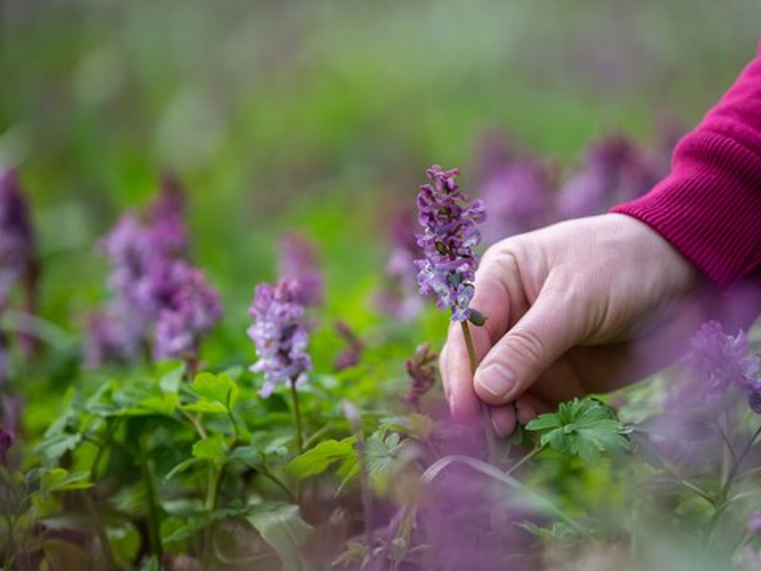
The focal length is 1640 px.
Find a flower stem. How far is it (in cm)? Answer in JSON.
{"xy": [482, 405], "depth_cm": 78.6}
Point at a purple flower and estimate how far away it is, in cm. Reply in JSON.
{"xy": [448, 242], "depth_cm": 73.9}
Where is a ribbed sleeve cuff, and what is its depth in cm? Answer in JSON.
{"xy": [718, 208], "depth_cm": 86.3}
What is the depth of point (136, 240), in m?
1.113
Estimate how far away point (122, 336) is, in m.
1.116
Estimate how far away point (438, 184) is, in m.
0.730
